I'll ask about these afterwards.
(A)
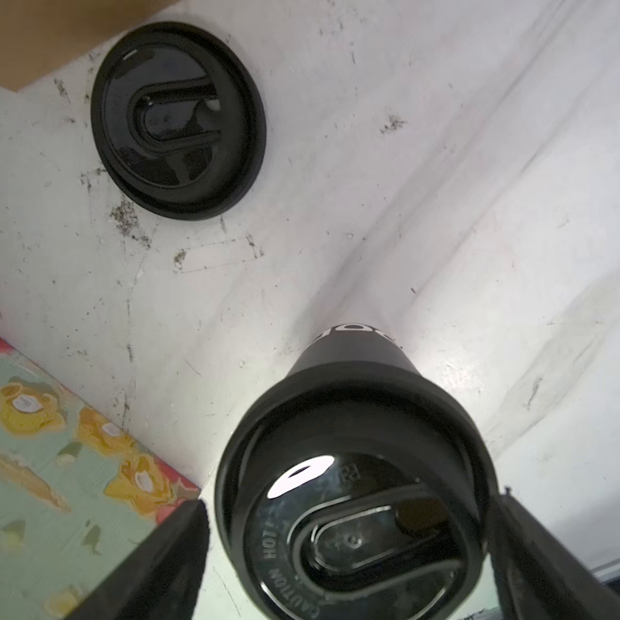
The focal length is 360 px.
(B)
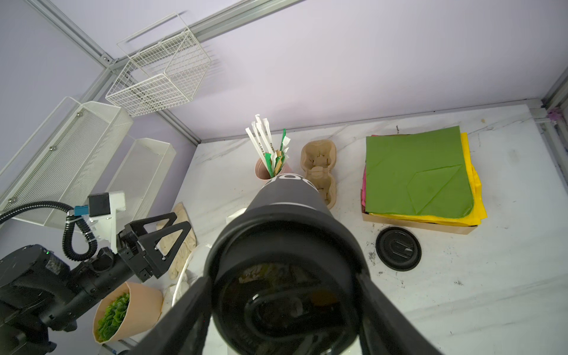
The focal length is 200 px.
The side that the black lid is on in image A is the left.
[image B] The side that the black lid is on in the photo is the right.
